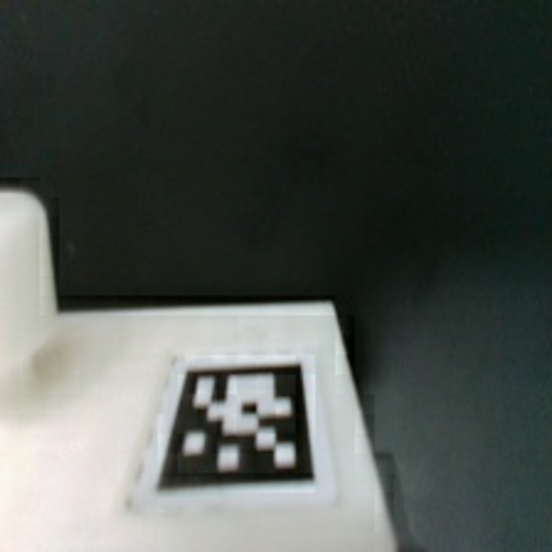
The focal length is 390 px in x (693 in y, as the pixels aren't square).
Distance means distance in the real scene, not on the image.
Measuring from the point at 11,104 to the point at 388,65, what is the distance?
0.075 meters

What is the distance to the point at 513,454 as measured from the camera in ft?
0.307

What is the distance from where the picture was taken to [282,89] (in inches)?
3.06

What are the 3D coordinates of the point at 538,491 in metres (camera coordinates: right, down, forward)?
(0.063, 0.030, 0.095)

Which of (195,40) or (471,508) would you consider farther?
(471,508)

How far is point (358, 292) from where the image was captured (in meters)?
0.086

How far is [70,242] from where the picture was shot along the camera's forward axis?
0.083 metres

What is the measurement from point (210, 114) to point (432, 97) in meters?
0.045

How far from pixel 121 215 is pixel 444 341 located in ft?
0.237

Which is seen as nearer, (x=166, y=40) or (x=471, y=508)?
(x=166, y=40)

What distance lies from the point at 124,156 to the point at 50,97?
1.5cm

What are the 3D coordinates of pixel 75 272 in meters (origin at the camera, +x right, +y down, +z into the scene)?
(-0.044, 0.000, 0.084)

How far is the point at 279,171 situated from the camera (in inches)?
3.17

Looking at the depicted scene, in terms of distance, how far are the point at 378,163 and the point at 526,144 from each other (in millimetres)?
30

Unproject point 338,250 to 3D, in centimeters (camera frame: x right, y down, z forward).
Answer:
(1.3, -0.3, 8.4)

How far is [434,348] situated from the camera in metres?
0.088

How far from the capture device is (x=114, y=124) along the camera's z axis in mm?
78

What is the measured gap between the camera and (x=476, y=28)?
76 millimetres

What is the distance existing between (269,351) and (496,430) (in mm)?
56

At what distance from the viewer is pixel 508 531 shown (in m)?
0.097
